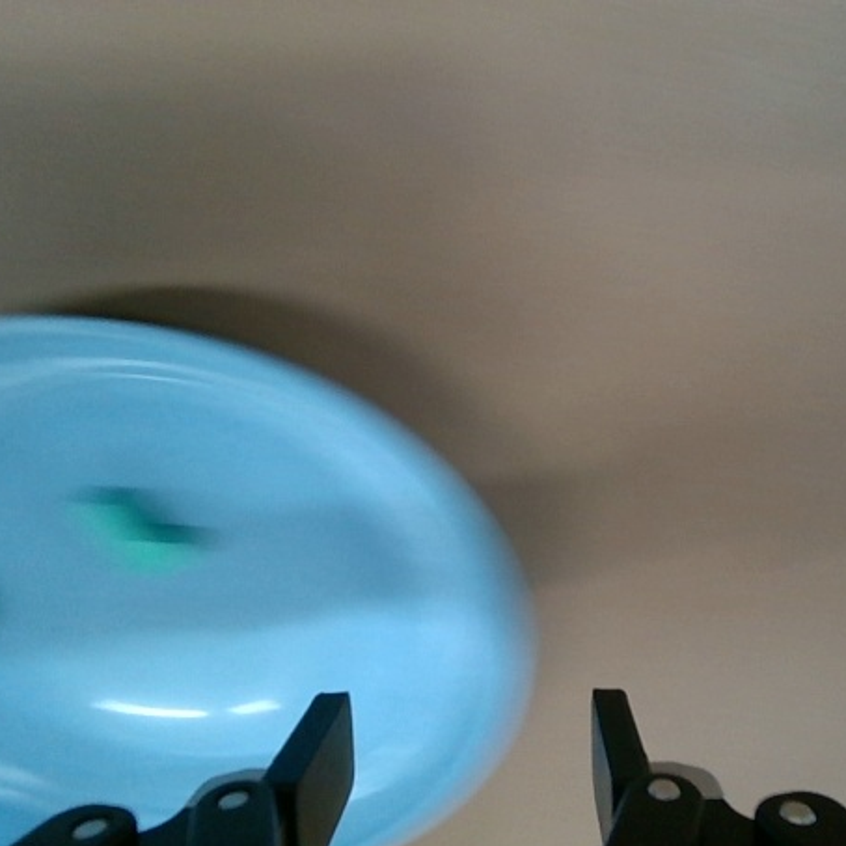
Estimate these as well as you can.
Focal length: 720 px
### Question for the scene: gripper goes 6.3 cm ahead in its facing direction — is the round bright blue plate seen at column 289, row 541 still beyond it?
no

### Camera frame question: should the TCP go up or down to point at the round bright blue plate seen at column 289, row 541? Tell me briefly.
Up, in its own frame.

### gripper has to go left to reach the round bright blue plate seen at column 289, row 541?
yes

